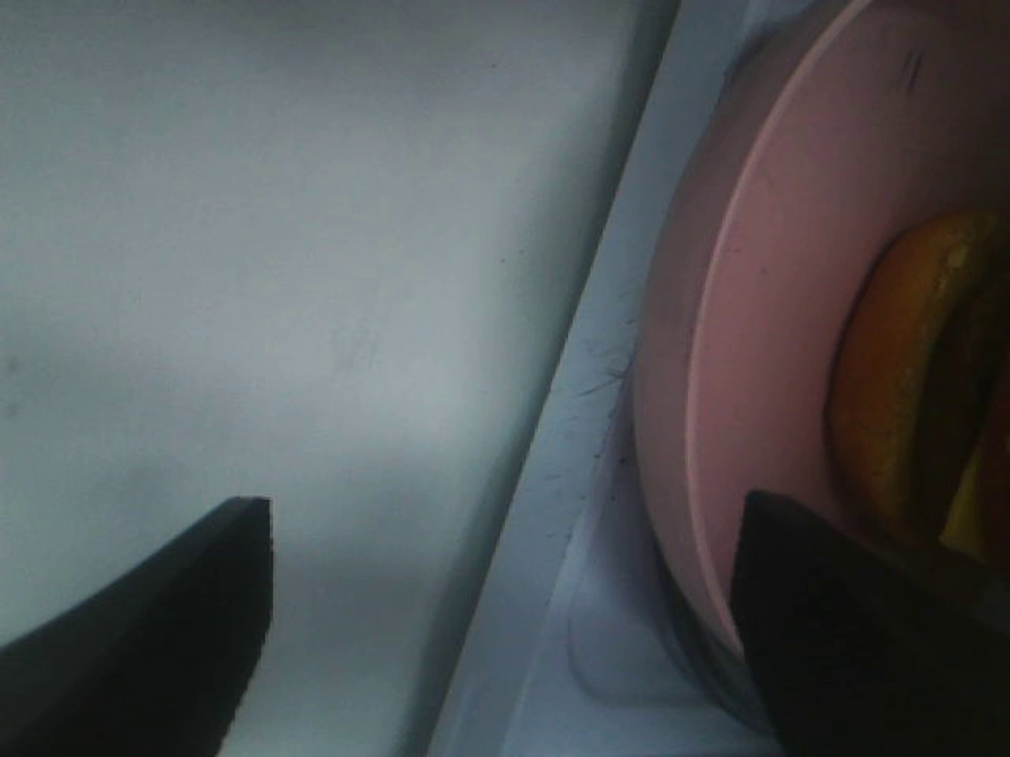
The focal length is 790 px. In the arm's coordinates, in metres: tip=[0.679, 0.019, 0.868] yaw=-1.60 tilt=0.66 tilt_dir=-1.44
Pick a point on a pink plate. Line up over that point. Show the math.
Pink plate: pixel (864, 126)
Where the gripper would land: (256, 391)
Error right in the image ≈ 0.162 m
Error up in the image ≈ 0.065 m
Image right, in the arm's axes = (cos(yaw), sin(yaw)) = (cos(-1.60), sin(-1.60)) = (-0.029, -1.000)
Image up, in the arm's axes = (-sin(yaw), cos(yaw)) = (1.000, -0.029)
Move = error right * image right + error up * image up = 0.162 * (-0.029, -1.000) + 0.065 * (1.000, -0.029) = (0.060, -0.164) m
Goal = tip + move = (0.679, 0.019) + (0.060, -0.164) = (0.739, -0.145) m
Distance to move = sqrt(0.060^2 + (-0.164)^2) = 0.175 m
Lined up before moving (within 0.02 m)? 0.175 >= 0.02, so no
